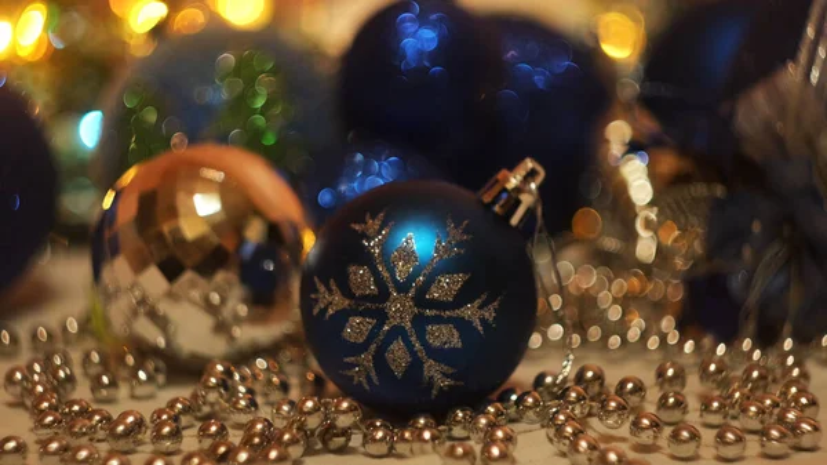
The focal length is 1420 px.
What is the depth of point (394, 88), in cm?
43.7
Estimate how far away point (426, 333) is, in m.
0.330
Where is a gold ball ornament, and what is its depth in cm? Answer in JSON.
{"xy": [200, 255], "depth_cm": 37.5}
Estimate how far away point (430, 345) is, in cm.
33.0
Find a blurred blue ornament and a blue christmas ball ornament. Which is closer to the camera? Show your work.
Blurred blue ornament: pixel (221, 102), depth ≈ 49.1 cm
Blue christmas ball ornament: pixel (423, 293), depth ≈ 33.1 cm
Comparison: 33.1 < 49.1
Answer: blue christmas ball ornament
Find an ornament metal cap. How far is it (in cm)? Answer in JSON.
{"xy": [514, 191], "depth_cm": 34.7}
